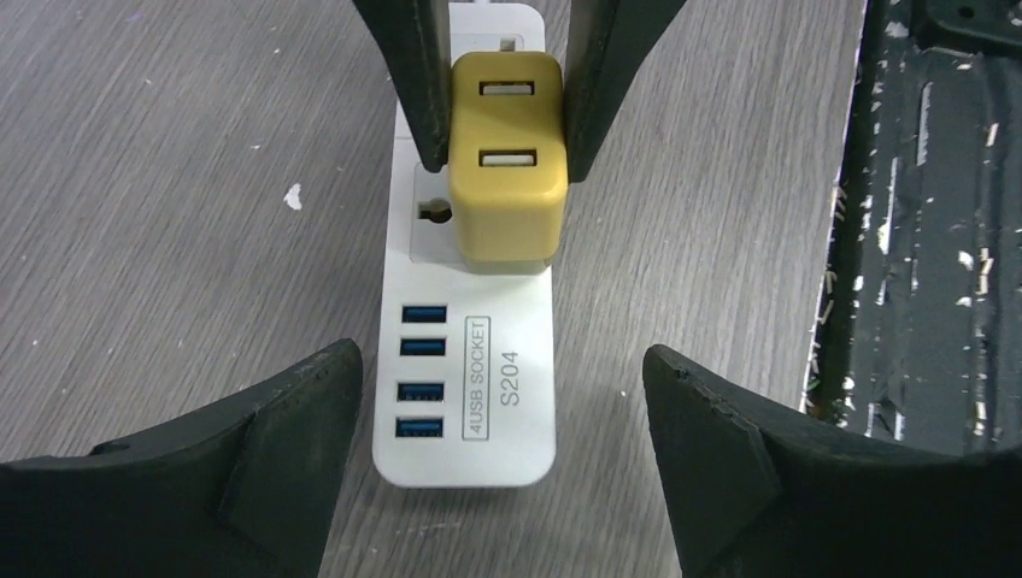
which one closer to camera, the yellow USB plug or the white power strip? The yellow USB plug
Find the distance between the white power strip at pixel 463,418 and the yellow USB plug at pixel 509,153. 69 mm
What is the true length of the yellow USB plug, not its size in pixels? 50 mm
